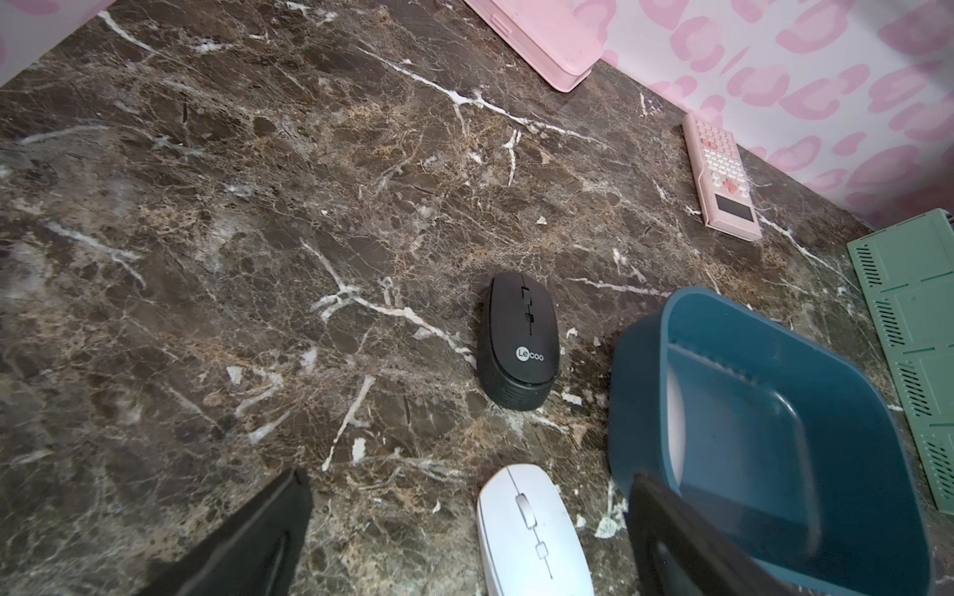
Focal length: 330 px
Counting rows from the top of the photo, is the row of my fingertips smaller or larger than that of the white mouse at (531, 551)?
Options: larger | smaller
smaller
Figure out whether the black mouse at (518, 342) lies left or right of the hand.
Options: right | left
right
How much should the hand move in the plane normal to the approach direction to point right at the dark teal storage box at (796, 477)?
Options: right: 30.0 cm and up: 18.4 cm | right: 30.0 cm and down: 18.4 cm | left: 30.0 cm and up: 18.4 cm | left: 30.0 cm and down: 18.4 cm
right: 30.0 cm and down: 18.4 cm
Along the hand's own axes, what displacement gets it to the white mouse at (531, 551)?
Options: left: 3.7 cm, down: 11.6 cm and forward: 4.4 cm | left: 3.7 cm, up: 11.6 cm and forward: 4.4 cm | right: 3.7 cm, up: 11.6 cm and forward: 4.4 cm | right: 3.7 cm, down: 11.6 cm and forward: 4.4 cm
right: 3.7 cm, down: 11.6 cm and forward: 4.4 cm
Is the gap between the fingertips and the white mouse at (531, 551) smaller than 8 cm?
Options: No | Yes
No
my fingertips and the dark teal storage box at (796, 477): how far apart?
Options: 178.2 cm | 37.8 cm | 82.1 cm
37.8 cm
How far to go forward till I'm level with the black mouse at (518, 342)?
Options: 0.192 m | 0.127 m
0.127 m
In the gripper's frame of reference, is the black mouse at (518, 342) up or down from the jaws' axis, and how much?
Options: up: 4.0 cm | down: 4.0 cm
down: 4.0 cm
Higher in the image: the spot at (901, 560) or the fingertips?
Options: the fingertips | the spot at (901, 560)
the fingertips
